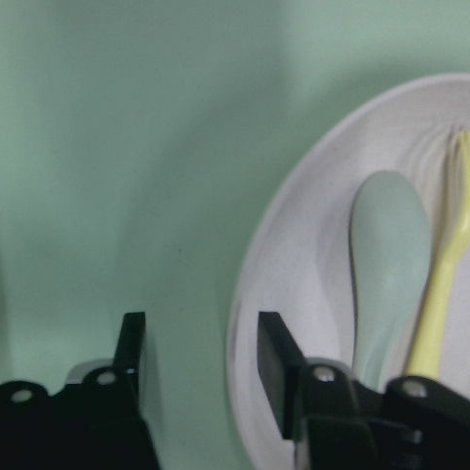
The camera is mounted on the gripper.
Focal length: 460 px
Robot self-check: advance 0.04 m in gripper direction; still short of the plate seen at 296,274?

Nope

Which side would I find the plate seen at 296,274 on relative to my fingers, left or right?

Right

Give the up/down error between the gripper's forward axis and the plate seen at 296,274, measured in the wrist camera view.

0.016 m up

